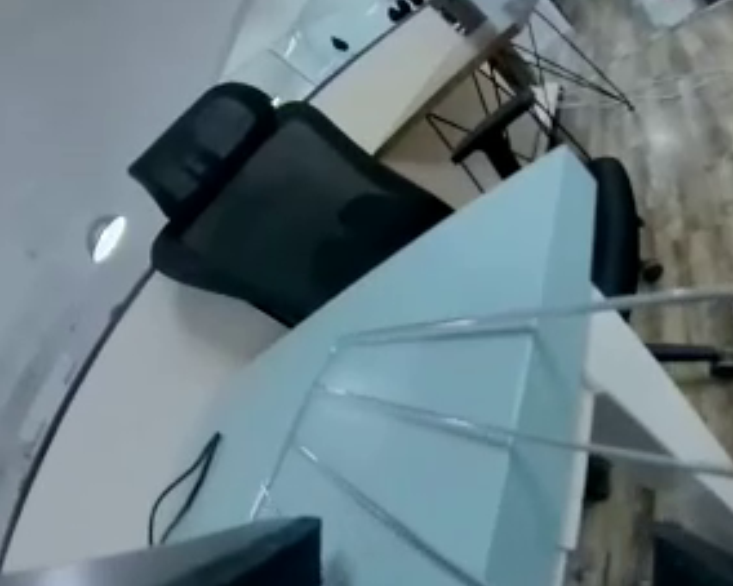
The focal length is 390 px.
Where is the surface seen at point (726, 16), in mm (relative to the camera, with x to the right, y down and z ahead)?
(1651, -1484, 1209)

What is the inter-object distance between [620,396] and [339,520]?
0.463 feet

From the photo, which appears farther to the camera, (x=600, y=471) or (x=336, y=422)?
(x=600, y=471)

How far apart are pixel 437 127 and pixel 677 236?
0.816m

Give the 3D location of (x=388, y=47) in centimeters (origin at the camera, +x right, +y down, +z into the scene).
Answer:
(4.4, -99.0, 148.5)

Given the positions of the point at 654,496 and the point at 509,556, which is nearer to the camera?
the point at 509,556

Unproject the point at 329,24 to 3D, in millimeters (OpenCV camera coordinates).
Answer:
(-579, -3117, 4288)

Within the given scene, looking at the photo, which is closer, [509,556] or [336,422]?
[509,556]

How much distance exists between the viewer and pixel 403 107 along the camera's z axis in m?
1.383

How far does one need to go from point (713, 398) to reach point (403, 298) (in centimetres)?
79.1

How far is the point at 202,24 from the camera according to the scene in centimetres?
282.2

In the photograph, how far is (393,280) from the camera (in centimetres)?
23.4

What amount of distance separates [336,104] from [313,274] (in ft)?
2.277

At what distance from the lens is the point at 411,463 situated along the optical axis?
138 millimetres

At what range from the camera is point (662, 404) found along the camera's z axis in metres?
0.176

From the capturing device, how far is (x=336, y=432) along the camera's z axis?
194mm

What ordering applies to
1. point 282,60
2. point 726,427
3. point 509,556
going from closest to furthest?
point 509,556
point 726,427
point 282,60

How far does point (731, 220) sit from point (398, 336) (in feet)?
3.595

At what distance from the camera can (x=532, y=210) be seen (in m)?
0.148

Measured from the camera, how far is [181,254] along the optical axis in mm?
777

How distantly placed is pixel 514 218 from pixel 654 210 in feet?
3.970

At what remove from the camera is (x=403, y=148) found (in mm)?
1180

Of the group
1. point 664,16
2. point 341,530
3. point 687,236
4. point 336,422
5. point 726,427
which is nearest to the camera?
point 341,530
